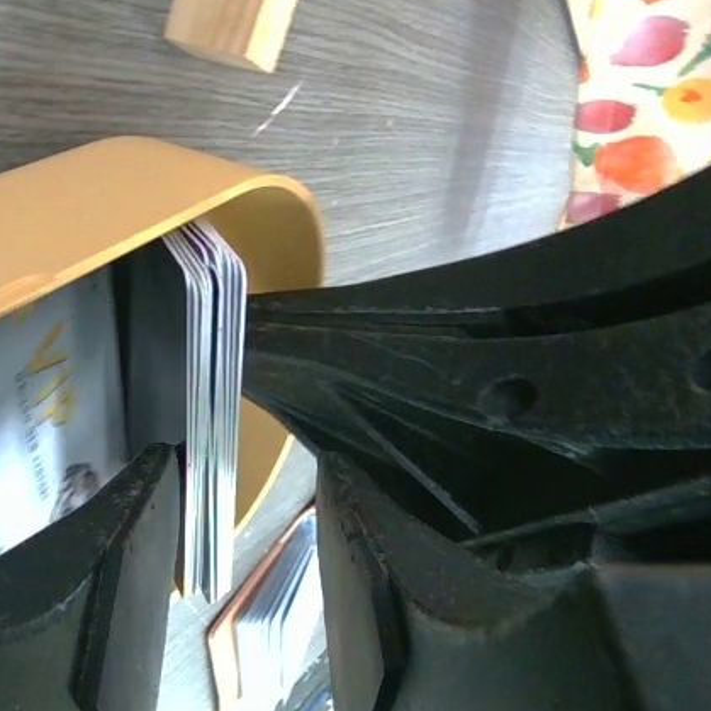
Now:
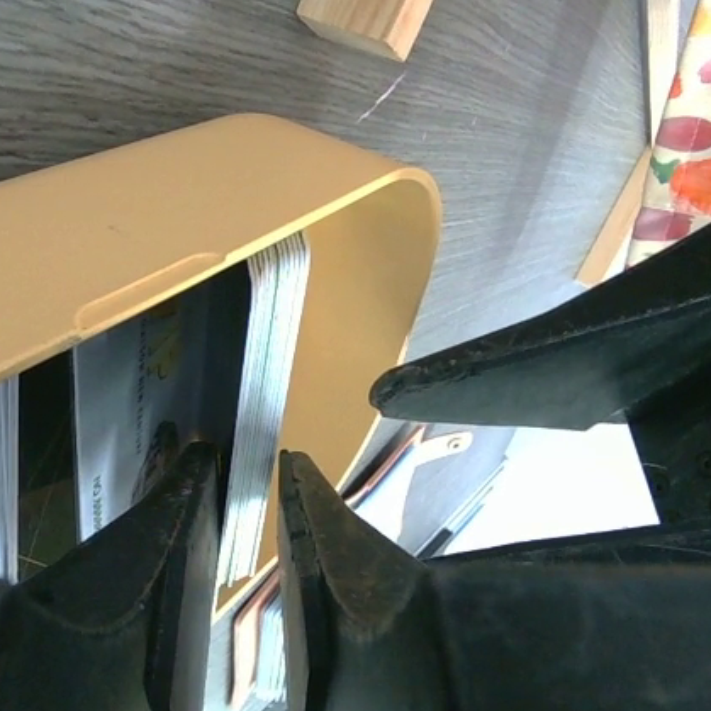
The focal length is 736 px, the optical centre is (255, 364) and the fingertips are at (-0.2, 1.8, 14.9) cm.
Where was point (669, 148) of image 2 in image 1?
[588, 131]
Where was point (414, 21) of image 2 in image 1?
[274, 33]
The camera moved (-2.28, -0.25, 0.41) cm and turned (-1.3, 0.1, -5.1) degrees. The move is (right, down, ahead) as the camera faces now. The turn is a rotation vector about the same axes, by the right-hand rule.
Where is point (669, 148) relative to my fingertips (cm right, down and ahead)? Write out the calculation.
Same point in image 1: (588, 131)
Lens distortion: small
With the camera's turn undone = (588, 131) rotated by (1.3, -0.1, 5.1) degrees = (609, 143)
Shift in x = 609 − 669 = -60 px
Pixels from centre = 609 − 255 = 354 px
Depth = (focal length × move right − pixels from centre × move ahead) / shift = (736 × (-2.28) − 354 × 0.41) / (-60) = (-1678.08 − 145.14) / (-60) = -1823.22 / (-60) = 30.4 cm
Right of the camera ≈ 17.3 cm
Down from the camera ≈ -9.0 cm
Offset = (right, down, depth) − fingertips = (17.3, -9.0, 30.4) − (-0.2, 1.8, 14.9) = (17.5, -10.8, 15.5) cm
Between the fingers? no
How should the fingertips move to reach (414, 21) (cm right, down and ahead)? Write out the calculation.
Same point in image 1: (274, 33)
Lens distortion: small
With the camera's turn undone = (274, 33) rotated by (1.3, -0.1, 5.1) degrees = (303, 16)
Shift in x = 303 − 414 = -111 px
Pixels from centre = 303 − 255 = 48 px
Depth = (focal length × move right − pixels from centre × move ahead) / shift = (736 × (-2.28) − 48 × 0.41) / (-111) = (-1678.08 − 19.68) / (-111) = -1697.76 / (-111) = 15.3 cm
Right of the camera = (x − centre x) × depth / focal length = (414 − 255) × 15.3 / 736 = 3.3 cm
Down from the camera = (y − centre y) × depth / focal length = (21 − 364) × 15.3 / 736 = -7.1 cm
Offset = (right, down, depth) − fingertips = (3.3, -7.1, 15.3) − (-0.2, 1.8, 14.9) = (3.5, -8.9, 0.4) cm
Between the fingers? no
